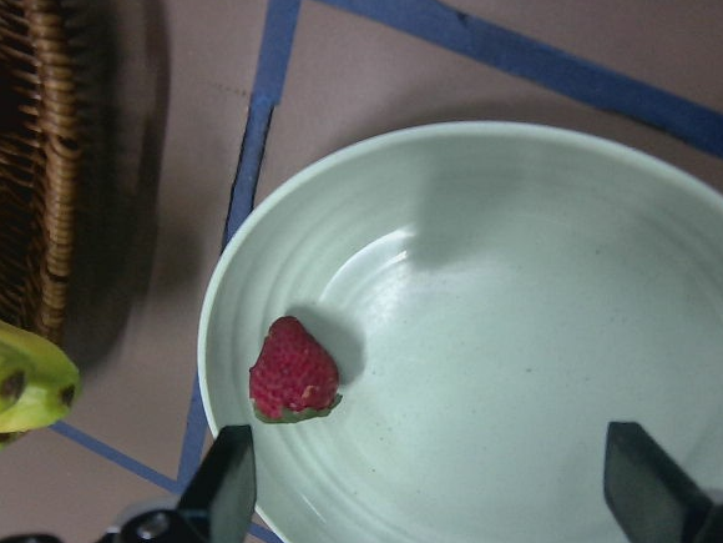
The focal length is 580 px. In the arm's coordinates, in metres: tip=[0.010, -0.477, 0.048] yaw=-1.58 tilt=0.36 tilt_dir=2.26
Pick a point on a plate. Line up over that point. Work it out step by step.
Plate: pixel (514, 287)
Spot straight below the gripper: (455, 362)
Offset right in the picture ≈ 0.018 m
Offset up in the picture ≈ 0.029 m
Picture right, in the arm's axes = (cos(yaw), sin(yaw)) = (cos(-1.58), sin(-1.58)) = (-0.009, -1.000)
Picture up, in the arm's axes = (-sin(yaw), cos(yaw)) = (1.000, -0.009)
Move = offset right · picture right + offset up · picture up = 0.018 · (-0.009, -1.000) + 0.029 · (1.000, -0.009) = (0.029, -0.018) m
Goal = tip + move = (0.010, -0.477) + (0.029, -0.018) = (0.039, -0.495) m
Distance to move = √(0.029² + (-0.018)²) = 0.034 m
Lined up before moving (within 0.02 m)? 0.034 ≥ 0.02, so no
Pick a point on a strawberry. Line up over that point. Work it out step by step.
Strawberry: pixel (294, 372)
Spot straight below the gripper: (455, 362)
Offset right in the picture ≈ -0.049 m
Offset up in the picture ≈ 0.001 m
Picture right, in the arm's axes = (cos(yaw), sin(yaw)) = (cos(-1.58), sin(-1.58)) = (-0.009, -1.000)
Picture up, in the arm's axes = (-sin(yaw), cos(yaw)) = (1.000, -0.009)
Move = offset right · picture right + offset up · picture up = -0.049 · (-0.009, -1.000) + 0.001 · (1.000, -0.009) = (0.001, 0.049) m
Goal = tip + move = (0.010, -0.477) + (0.001, 0.049) = (0.011, -0.428) m
Distance to move = √(0.001² + 0.049²) = 0.049 m
Lined up before moving (within 0.02 m)? 0.049 ≥ 0.02, so no
